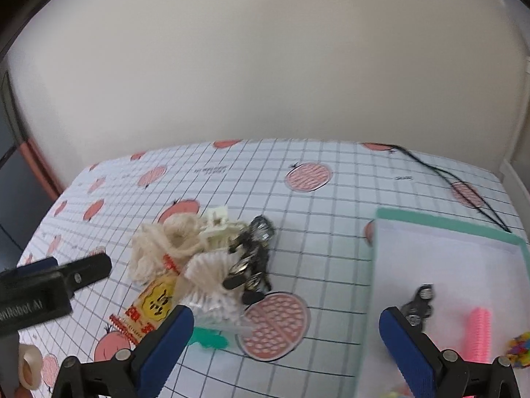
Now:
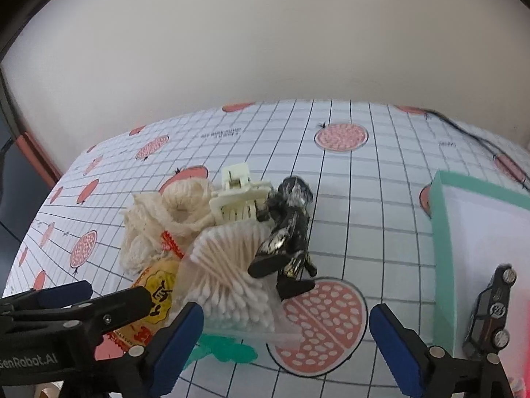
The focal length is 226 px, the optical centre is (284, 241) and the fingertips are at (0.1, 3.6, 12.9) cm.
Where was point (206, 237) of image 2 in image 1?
[196, 260]
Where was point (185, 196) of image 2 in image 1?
[181, 227]
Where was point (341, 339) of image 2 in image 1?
[288, 335]
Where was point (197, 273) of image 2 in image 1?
[189, 285]
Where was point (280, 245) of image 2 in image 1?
[244, 268]
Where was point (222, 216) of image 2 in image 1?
[209, 244]
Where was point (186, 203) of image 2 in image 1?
[181, 232]
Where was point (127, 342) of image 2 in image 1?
[136, 334]
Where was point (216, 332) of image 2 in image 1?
[200, 325]
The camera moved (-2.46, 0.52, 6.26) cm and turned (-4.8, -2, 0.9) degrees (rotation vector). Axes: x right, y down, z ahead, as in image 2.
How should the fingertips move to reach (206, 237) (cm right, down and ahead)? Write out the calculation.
Match in image 1: (196, 260)
Lens distortion: small
Corrected for the turn = (196, 260) rotated by (4.8, 2, -0.9) degrees = (205, 242)
Disparity in y = 242 - 237 = 5 px, too small to triangulate
Estimated depth ~ 15.6 cm
Right of the camera ~ -5.6 cm
Down from the camera ~ -0.3 cm
From the fingertips = (right, down, depth) - fingertips = (-5.6, -0.3, 15.6) - (0.1, 3.6, 12.9) = (-5.7, -3.9, 2.7) cm
Between the fingers? no
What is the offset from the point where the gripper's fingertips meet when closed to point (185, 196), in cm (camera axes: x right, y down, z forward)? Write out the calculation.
Match in image 1: (181, 227)
Lens distortion: too large to triangulate
Estimated depth ~ 19.2 cm
Right of the camera ~ -9.2 cm
Down from the camera ~ -4.2 cm
From the fingertips = (right, down, depth) - fingertips = (-9.2, -4.2, 19.2) - (0.1, 3.6, 12.9) = (-9.3, -7.8, 6.3) cm
Between the fingers? no
